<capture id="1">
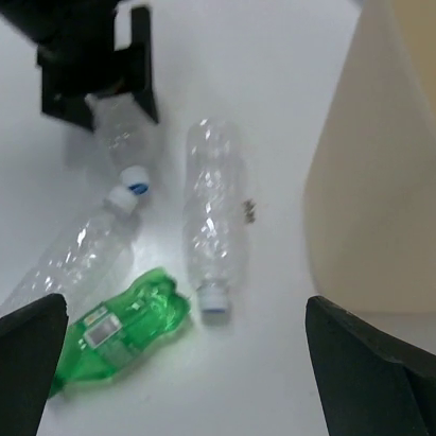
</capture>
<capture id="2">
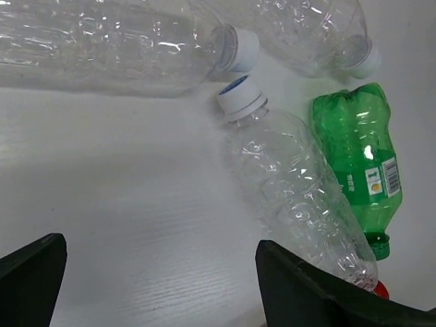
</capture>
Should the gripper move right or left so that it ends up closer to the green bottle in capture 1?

left

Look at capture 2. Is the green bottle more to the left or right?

right

